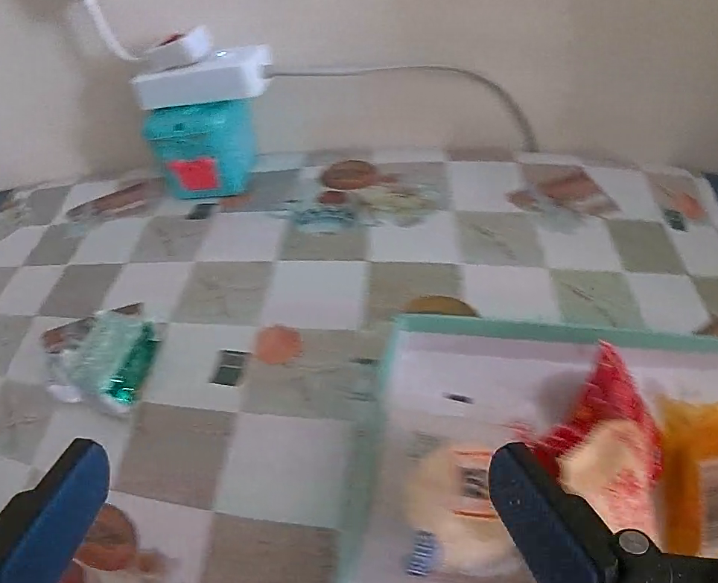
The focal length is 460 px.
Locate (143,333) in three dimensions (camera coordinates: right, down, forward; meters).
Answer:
(-0.135, 0.026, 0.265)

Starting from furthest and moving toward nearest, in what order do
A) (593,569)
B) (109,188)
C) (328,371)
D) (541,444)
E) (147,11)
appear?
(109,188) → (147,11) → (328,371) → (541,444) → (593,569)

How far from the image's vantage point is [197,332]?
0.292 metres

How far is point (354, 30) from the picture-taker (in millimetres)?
345

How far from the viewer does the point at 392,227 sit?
1.160ft

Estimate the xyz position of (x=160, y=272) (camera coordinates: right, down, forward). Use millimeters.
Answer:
(-154, -15, 335)

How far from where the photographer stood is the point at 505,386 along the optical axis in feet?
0.825

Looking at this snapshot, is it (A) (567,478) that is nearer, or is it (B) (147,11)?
(A) (567,478)

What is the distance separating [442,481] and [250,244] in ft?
0.787

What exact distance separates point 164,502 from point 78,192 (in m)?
0.372

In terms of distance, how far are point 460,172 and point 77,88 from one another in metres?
0.393

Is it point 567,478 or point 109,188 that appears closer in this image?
point 567,478

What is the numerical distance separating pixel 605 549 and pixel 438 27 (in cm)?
38.5

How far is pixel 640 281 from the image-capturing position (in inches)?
11.96

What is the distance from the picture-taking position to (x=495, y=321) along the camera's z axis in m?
0.250

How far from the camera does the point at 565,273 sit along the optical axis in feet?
1.024

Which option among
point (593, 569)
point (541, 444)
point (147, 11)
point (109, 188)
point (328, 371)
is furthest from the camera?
point (109, 188)

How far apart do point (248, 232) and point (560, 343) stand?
0.808 feet

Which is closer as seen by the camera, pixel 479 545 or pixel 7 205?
pixel 479 545

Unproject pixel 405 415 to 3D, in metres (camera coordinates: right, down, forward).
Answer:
(0.024, 0.060, 0.217)

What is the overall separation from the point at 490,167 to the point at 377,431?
0.893 ft

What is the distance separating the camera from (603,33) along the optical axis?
324 millimetres

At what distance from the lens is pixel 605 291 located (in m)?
0.299
